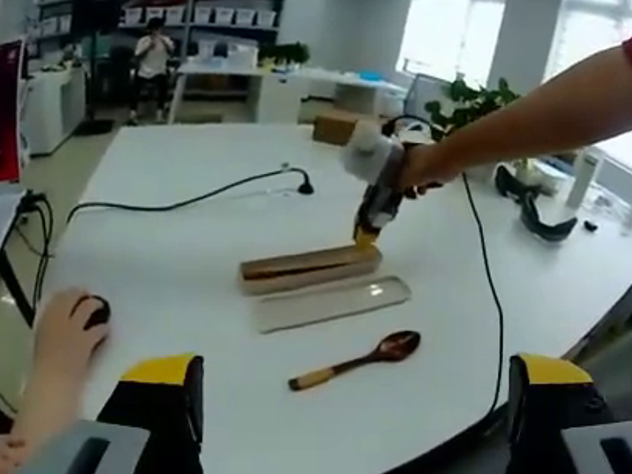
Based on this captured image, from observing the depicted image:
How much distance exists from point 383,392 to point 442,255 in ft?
1.13

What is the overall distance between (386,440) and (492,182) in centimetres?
101.3

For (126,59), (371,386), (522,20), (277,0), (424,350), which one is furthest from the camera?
(277,0)

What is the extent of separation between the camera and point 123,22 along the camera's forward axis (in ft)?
13.46

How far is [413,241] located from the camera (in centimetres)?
64.4

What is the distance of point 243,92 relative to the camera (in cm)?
462.1

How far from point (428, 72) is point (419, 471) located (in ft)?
14.46

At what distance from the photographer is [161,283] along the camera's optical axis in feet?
1.50

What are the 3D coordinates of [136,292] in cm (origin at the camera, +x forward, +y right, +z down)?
(43.0, -26.7, 8.5)

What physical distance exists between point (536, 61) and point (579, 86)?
293.7cm

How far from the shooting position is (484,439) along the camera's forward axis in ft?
1.00

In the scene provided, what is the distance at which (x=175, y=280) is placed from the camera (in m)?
0.47

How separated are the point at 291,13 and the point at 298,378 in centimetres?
597.5

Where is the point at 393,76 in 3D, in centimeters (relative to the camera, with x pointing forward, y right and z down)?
(441.8, 109.5, -239.4)

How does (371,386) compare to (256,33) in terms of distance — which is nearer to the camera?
(371,386)

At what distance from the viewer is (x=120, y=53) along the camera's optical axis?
3.60 metres

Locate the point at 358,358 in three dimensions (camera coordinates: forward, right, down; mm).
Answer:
(391, 49, 152)

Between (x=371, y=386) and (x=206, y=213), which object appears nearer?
(x=371, y=386)

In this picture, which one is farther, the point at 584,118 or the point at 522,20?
the point at 522,20

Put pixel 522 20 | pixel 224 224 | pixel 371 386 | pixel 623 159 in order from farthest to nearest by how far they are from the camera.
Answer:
1. pixel 522 20
2. pixel 623 159
3. pixel 224 224
4. pixel 371 386

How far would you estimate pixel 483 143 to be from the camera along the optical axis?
34.3 cm

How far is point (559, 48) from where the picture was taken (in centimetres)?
193.3

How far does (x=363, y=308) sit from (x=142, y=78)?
467.7 cm
